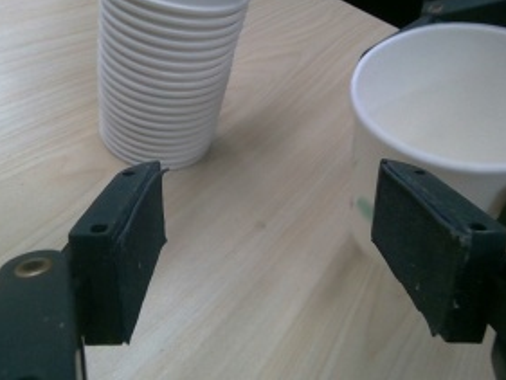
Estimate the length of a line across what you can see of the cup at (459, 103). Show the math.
Real span: about 7.1 cm
Opposite edges: (429, 25), (500, 210)
Apparent span = sqrt((500 - 429)^2 + (210 - 25)^2) = 198 px
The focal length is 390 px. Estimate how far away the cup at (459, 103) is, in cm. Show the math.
Distance = focal length * real span / apparent span = 390 * 7.1 / 198 = 14.0 cm
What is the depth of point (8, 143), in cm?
22.2
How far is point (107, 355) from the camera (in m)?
0.157
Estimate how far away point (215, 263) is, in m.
0.198
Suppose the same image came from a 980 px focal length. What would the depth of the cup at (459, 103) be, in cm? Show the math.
Distance = focal length * real span / apparent span = 980 * 7.1 / 198 = 35.1 cm
